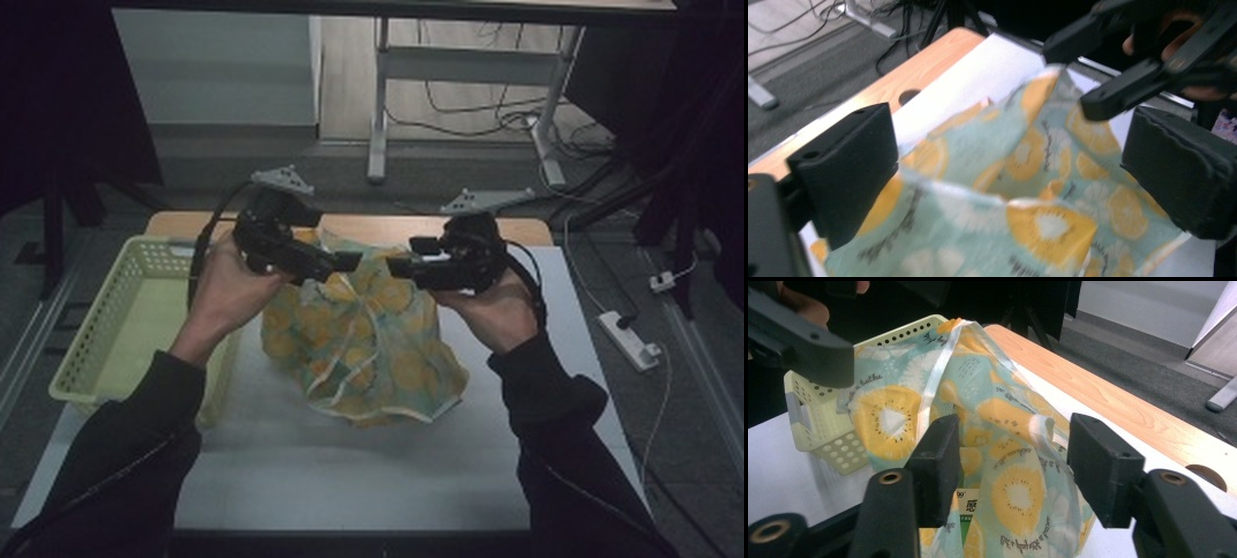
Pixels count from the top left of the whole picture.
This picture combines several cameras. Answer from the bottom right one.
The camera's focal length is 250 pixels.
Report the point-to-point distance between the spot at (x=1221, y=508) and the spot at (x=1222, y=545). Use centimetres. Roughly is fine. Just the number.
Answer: 34
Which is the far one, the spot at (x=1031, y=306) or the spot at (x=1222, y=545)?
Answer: spot at (x=1031, y=306)
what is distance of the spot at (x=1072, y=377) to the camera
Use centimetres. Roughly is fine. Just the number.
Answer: 49
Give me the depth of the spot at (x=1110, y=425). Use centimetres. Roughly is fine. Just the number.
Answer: 39
